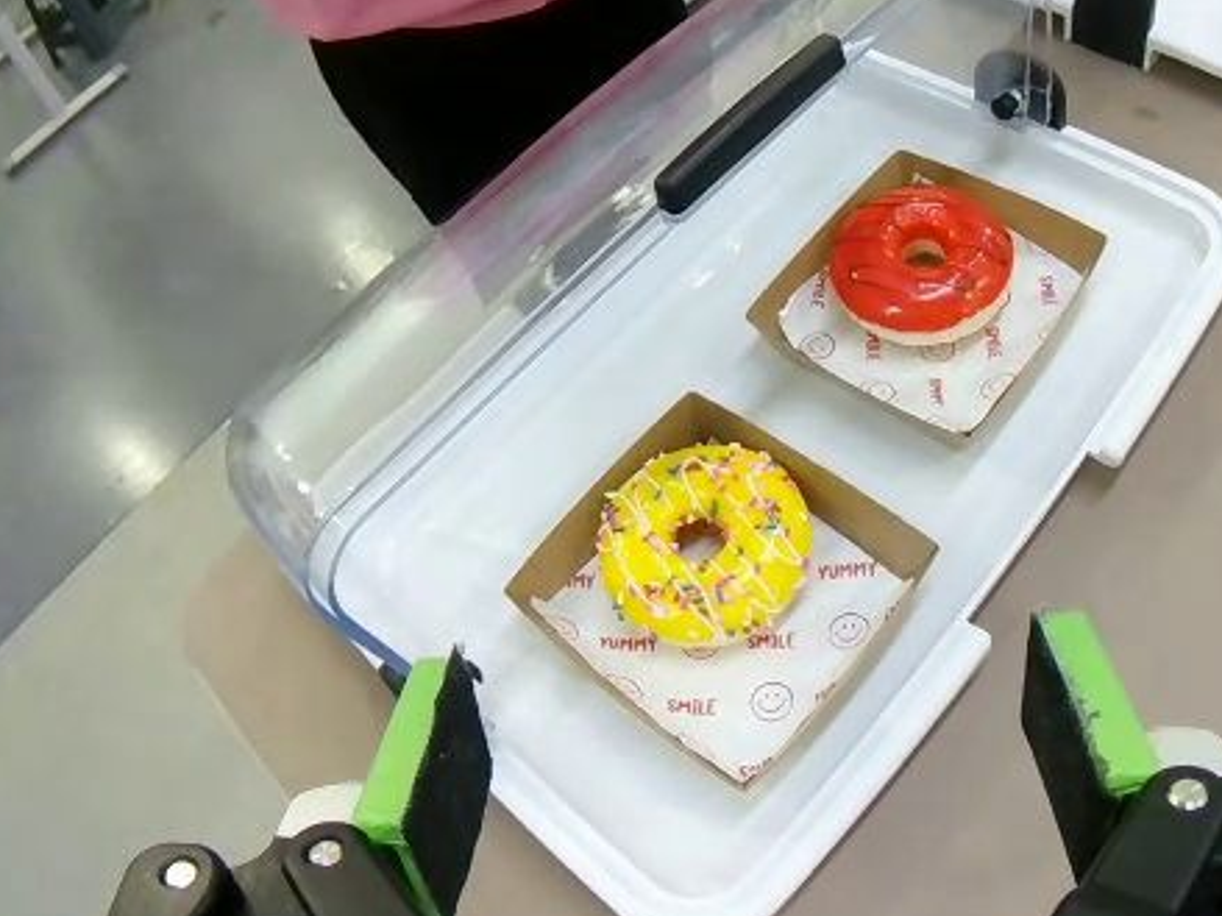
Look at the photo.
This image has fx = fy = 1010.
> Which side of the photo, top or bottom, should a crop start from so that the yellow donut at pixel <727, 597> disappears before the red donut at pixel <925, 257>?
bottom
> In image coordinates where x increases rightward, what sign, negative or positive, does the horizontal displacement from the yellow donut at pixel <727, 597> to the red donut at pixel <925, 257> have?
positive
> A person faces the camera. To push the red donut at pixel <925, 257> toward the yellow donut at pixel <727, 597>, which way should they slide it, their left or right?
right
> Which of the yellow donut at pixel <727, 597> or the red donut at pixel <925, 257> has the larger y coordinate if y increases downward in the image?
the yellow donut
